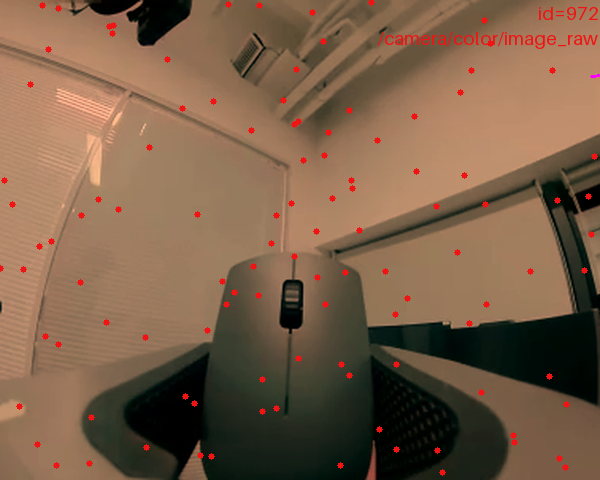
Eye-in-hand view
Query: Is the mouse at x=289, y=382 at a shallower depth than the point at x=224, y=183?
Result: yes
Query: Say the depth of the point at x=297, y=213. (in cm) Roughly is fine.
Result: 166 centimetres
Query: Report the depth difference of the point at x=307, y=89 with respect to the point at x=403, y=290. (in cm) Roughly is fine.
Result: 30 centimetres
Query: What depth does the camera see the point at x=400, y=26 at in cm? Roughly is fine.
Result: 113 centimetres
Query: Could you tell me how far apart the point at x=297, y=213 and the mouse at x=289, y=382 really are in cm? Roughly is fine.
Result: 159 centimetres
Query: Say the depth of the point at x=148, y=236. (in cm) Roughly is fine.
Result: 101 centimetres
